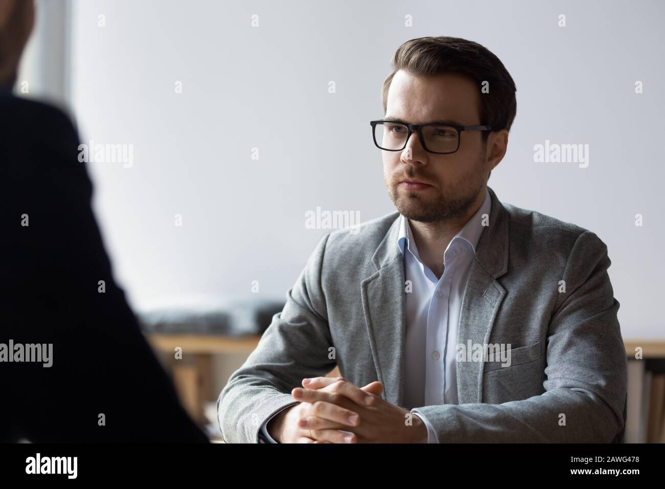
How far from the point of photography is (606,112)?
1562 mm

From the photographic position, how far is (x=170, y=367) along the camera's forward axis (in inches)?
81.4

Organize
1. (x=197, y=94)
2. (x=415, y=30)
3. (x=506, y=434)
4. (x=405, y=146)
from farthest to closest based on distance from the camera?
1. (x=197, y=94)
2. (x=415, y=30)
3. (x=405, y=146)
4. (x=506, y=434)

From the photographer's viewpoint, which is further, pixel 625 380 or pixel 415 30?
pixel 415 30

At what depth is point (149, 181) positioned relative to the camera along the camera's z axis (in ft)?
6.61

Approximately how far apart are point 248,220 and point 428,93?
91cm

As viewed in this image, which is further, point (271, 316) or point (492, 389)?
point (271, 316)

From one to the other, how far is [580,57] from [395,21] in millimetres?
513

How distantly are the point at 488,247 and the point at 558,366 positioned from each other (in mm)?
257

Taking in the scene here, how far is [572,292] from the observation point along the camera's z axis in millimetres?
1089

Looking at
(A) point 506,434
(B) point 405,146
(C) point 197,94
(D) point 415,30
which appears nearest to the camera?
(A) point 506,434

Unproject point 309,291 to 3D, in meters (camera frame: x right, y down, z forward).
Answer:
(-0.05, 0.10, 1.25)

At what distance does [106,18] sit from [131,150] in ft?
1.47

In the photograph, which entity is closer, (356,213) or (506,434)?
(506,434)

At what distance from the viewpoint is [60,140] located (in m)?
1.17

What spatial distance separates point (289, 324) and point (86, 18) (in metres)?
1.47

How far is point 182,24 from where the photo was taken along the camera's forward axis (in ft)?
6.44

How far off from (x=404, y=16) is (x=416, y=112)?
0.64 m

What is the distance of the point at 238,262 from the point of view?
1941mm

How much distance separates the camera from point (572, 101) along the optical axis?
156 cm

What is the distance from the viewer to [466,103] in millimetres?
1188

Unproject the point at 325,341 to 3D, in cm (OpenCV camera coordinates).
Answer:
(-2, 20, 124)

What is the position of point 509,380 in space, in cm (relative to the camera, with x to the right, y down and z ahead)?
(32, 25, 109)
